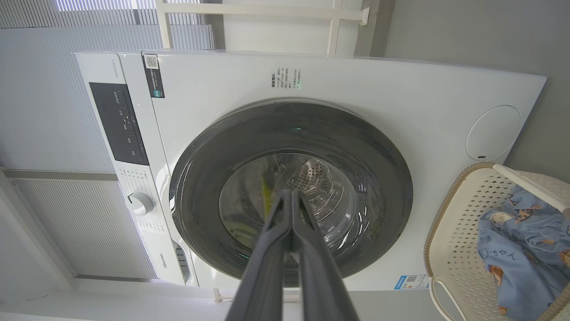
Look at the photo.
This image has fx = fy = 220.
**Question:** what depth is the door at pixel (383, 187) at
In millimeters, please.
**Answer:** 386 millimeters

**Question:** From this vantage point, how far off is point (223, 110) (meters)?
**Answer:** 0.358 meters

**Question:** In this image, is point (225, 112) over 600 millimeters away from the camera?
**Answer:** No

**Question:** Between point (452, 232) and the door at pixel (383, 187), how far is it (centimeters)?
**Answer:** 21.7 centimeters

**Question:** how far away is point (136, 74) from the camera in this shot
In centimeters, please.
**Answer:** 32.6 centimeters

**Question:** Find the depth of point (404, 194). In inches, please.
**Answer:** 15.5 inches

